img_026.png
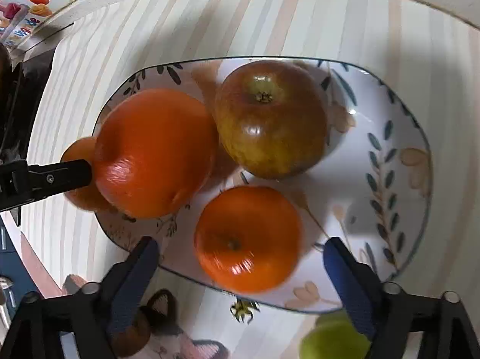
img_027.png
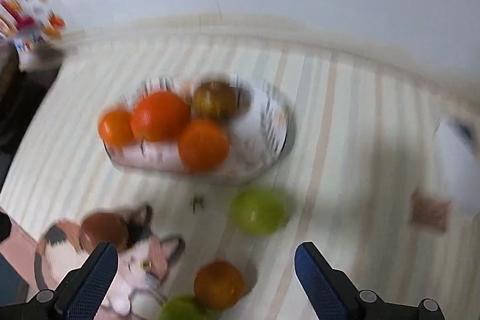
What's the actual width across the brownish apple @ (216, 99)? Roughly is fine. Around 6cm
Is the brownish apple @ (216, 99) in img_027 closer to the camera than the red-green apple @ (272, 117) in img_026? No
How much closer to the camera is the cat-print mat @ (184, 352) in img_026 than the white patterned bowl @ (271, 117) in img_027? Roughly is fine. 14cm
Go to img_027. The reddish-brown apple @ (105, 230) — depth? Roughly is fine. Around 29cm
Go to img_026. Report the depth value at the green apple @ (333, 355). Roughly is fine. Around 10cm
